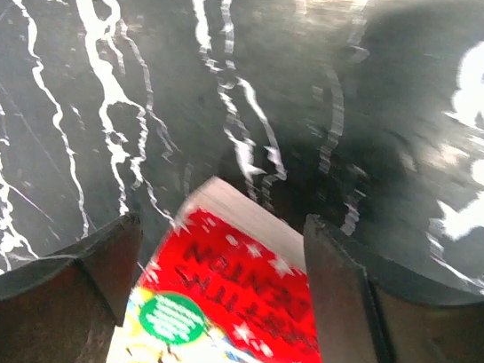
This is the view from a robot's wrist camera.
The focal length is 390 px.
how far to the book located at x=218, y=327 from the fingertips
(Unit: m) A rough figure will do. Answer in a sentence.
The book located at x=218, y=327 sits 0.05 m from the gripper's fingertips.
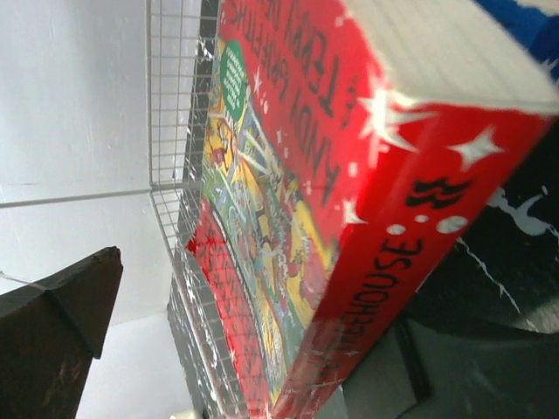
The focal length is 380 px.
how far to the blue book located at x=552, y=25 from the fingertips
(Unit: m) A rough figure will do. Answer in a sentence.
The blue book located at x=552, y=25 sits 0.12 m from the gripper's fingertips.
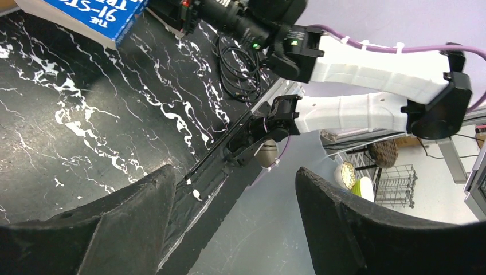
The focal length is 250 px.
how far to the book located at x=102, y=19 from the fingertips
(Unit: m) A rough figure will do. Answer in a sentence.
The book located at x=102, y=19 sits 0.27 m from the gripper's fingertips.
